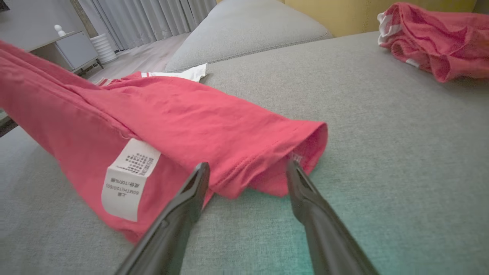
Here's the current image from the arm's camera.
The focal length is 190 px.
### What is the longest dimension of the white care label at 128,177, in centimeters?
approximately 5.9 centimeters

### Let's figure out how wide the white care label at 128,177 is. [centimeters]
approximately 2.8 centimeters

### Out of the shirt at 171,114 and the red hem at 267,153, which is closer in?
the red hem

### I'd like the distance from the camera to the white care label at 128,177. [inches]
approximately 5.3 inches

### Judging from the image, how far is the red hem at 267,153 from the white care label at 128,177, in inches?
approximately 4.0 inches

